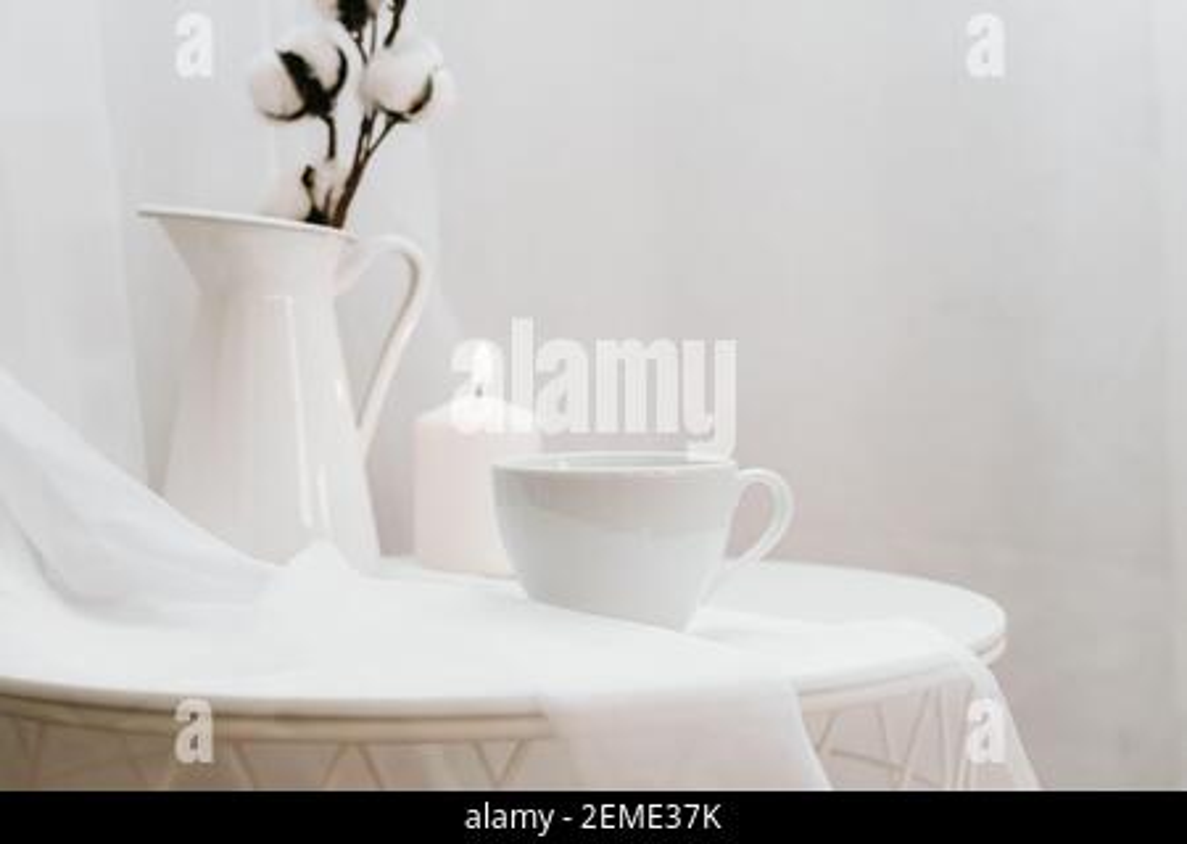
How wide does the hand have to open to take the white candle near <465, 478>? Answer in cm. approx. 7 cm
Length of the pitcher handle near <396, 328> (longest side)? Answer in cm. approx. 12 cm
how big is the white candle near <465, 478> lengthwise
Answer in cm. approx. 12 cm
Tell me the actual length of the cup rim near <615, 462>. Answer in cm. approx. 12 cm
